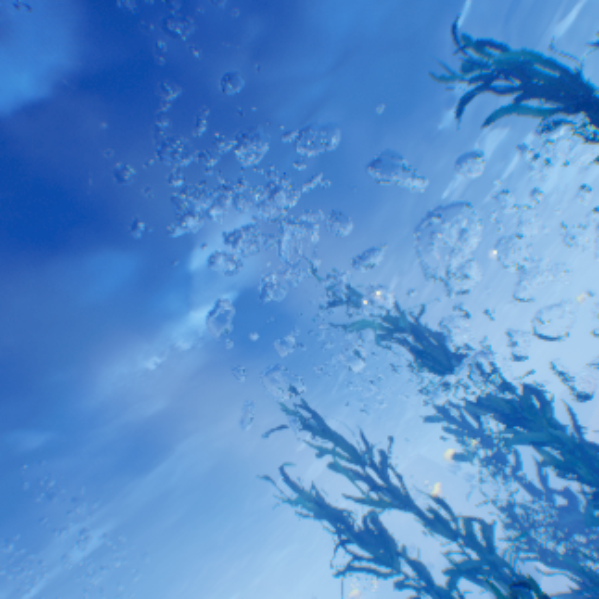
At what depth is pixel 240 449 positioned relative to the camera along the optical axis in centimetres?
2046

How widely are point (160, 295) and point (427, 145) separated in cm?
878

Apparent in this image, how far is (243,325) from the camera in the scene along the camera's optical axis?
1530cm

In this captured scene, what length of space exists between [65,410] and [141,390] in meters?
1.99

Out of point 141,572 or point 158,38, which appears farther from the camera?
point 141,572

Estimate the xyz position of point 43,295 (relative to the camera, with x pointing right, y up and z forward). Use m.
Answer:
(-4.21, 0.00, 9.82)

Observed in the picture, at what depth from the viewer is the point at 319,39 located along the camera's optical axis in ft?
36.6

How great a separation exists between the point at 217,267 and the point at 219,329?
2118 millimetres

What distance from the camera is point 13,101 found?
7.71m

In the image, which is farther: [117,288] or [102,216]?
[117,288]

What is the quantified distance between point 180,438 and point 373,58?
35.3 ft

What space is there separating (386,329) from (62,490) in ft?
31.8

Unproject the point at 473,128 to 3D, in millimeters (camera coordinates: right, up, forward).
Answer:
(5118, 4861, 18301)

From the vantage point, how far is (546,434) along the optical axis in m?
7.16

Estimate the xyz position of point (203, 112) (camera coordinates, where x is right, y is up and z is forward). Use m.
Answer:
(-1.57, 2.95, 10.11)

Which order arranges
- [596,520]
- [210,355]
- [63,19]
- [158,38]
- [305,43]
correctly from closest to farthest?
[596,520]
[63,19]
[158,38]
[305,43]
[210,355]

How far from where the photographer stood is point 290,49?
10.8m

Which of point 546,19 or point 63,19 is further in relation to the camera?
point 546,19

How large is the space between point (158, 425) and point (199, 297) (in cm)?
418

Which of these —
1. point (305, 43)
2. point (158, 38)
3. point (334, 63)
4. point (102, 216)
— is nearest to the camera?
point (158, 38)

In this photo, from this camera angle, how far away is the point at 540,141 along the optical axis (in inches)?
927

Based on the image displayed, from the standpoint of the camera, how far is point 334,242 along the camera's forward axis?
16.2 meters

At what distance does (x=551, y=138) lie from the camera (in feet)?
79.6
